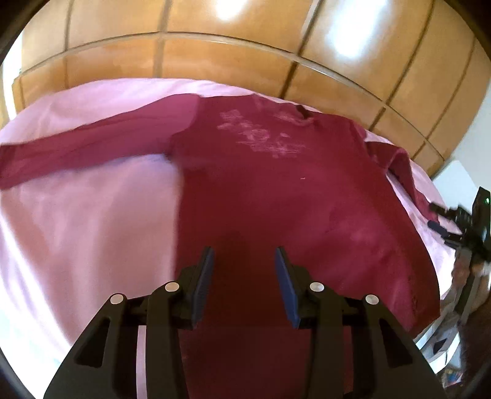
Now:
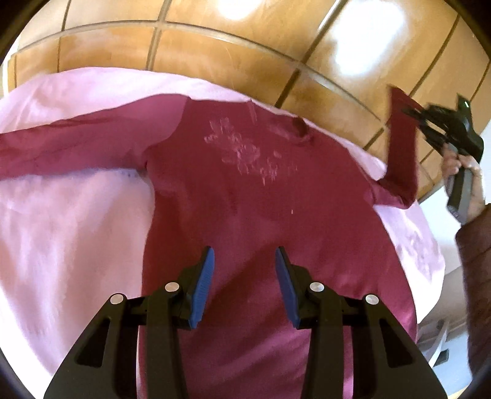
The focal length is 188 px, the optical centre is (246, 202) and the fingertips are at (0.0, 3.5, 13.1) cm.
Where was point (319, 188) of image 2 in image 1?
[325, 159]
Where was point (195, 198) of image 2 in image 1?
[218, 174]
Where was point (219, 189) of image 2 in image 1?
[237, 166]
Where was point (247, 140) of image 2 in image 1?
[257, 125]
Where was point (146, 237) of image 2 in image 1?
[176, 209]
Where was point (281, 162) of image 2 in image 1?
[289, 141]
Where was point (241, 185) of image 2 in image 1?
[256, 161]
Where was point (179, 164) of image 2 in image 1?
[199, 147]
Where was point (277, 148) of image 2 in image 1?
[284, 130]
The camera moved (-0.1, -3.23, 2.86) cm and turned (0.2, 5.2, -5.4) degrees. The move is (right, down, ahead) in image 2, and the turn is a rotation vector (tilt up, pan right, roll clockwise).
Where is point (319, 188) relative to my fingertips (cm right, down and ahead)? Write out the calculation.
Match in image 1: (325, 159)
Lens distortion: too large to triangulate
Estimated depth ~ 25.7 cm
Right of the camera ~ 10.6 cm
Down from the camera ~ -2.0 cm
From the fingertips = (right, down, depth) - fingertips = (10.6, -2.0, 25.7) - (0.0, 3.5, 13.1) = (10.6, -5.5, 12.6) cm
Between the fingers? no
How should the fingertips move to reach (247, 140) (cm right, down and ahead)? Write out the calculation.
Match in image 1: (257, 125)
Lens distortion: too large to triangulate
Estimated depth ~ 26.1 cm
Right of the camera ~ 0.2 cm
Down from the camera ~ -8.9 cm
From the fingertips = (right, down, depth) - fingertips = (0.2, -8.9, 26.1) - (0.0, 3.5, 13.1) = (0.2, -12.4, 13.0) cm
Between the fingers? no
